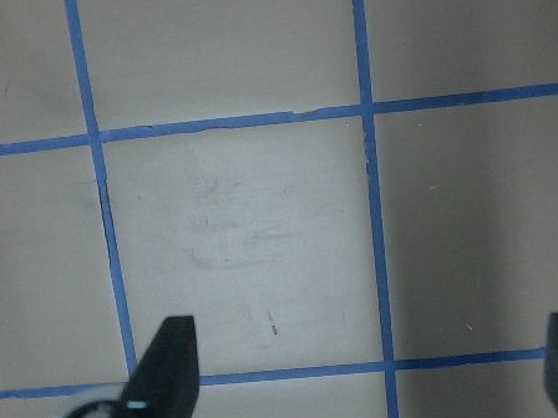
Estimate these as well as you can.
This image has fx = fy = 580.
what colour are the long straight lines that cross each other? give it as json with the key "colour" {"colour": "blue"}
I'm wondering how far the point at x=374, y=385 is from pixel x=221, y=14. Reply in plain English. Measured in 3D, the distance from pixel x=221, y=14 to the point at x=374, y=385 is 360 millimetres.
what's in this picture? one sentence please it's a pale, scuffed flat surface marked with a grid of blue lines, with dark gripper parts showing at the bottom left and right edge.
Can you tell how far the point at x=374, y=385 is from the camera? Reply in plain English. The point at x=374, y=385 has a depth from the camera of 545 millimetres.
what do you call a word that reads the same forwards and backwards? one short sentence it's called a palindrome.
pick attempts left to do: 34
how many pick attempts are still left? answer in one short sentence there are 34 pick attempts left.
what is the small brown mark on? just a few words on the pale flat surface
